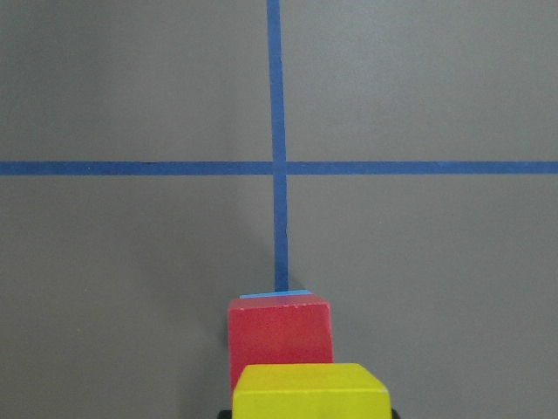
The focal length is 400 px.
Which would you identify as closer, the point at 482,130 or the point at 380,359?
the point at 380,359

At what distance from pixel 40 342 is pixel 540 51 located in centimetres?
43.3

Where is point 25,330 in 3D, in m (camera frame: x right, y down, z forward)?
(-0.173, 0.081, 0.275)

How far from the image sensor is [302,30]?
309 millimetres

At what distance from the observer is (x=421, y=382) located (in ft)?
0.951

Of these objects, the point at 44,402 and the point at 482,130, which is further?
the point at 482,130

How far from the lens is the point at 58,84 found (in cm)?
29.3

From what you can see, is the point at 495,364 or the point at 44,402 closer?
the point at 44,402

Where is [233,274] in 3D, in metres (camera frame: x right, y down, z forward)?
(-0.033, 0.045, 0.289)

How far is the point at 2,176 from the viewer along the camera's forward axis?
285mm

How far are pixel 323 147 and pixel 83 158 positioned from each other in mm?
174

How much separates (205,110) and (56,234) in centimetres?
13.7

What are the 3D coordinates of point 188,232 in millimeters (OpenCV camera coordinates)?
(-64, 15, 289)

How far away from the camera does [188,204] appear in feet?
0.955

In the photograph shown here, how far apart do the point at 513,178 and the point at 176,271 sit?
0.263 metres

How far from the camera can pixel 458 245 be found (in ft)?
0.991

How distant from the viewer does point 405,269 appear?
0.298 metres

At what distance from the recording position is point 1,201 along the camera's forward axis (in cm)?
28.3

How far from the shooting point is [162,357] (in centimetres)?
28.0

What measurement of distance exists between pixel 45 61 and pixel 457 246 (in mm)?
332

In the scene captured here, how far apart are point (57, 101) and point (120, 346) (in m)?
0.180
